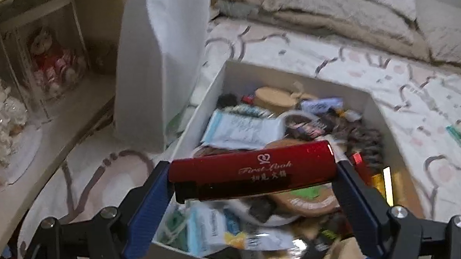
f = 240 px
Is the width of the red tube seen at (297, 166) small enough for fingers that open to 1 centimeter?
no
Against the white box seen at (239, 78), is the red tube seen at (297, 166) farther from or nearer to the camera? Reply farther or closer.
closer
